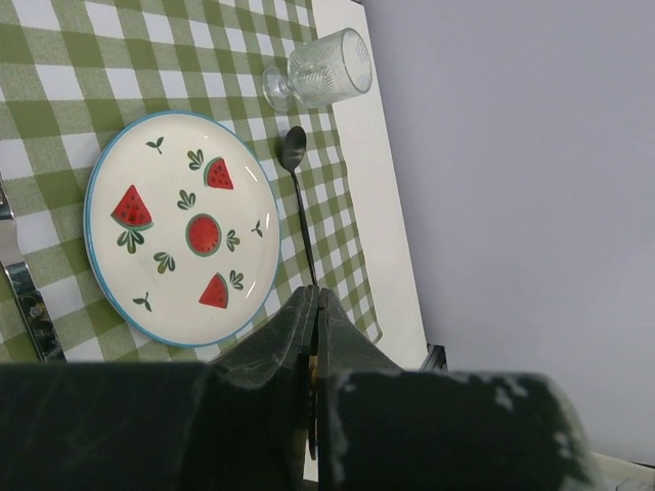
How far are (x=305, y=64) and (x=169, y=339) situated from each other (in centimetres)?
30.3

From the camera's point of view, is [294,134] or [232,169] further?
[294,134]

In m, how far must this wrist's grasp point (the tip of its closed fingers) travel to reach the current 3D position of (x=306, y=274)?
0.36

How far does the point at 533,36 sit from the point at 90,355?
2.368 feet

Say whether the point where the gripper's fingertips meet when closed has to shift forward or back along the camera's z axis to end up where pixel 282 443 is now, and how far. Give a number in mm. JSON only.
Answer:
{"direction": "back", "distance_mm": 91}

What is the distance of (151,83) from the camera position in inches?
13.44

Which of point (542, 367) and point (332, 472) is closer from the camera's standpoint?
point (332, 472)

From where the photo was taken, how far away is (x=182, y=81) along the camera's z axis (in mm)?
369

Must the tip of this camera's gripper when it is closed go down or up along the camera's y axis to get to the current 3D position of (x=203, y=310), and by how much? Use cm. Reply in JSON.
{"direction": "down", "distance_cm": 4.0}

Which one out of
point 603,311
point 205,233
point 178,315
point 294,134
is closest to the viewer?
point 178,315

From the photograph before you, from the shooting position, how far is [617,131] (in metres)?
0.60

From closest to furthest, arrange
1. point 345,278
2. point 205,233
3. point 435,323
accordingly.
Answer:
point 205,233, point 345,278, point 435,323

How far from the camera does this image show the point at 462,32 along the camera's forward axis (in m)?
0.67

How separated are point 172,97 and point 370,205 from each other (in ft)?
1.28

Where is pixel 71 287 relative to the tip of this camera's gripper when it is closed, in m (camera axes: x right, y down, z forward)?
(-0.178, 0.011, 0.128)

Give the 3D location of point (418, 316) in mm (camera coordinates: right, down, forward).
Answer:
(177, 139, 825)

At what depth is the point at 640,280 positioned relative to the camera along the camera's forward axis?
654 mm

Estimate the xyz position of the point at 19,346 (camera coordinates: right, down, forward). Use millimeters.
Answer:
(-198, 62, 251)

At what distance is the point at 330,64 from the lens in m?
0.41

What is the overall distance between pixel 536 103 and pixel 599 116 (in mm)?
92

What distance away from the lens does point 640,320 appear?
0.67m

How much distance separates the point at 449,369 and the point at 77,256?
81.4 centimetres

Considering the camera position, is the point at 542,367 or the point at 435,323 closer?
the point at 542,367

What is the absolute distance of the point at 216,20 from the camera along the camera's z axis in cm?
40.8

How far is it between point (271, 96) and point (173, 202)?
19.8 centimetres

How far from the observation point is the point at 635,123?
0.59 metres

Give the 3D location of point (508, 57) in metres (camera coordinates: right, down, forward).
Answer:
(0.288, -0.313, 0.648)
